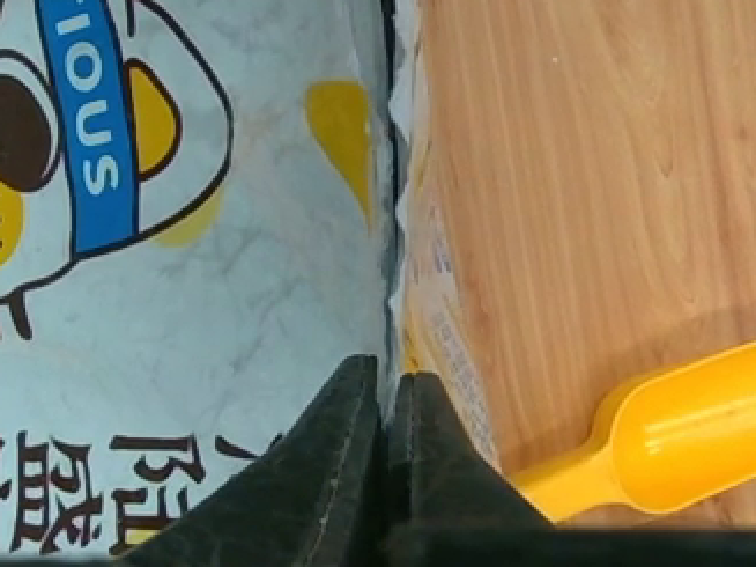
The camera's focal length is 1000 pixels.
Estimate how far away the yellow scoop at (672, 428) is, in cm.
43.9
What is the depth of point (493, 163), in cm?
44.8
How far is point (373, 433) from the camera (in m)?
0.114
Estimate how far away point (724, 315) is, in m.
0.497
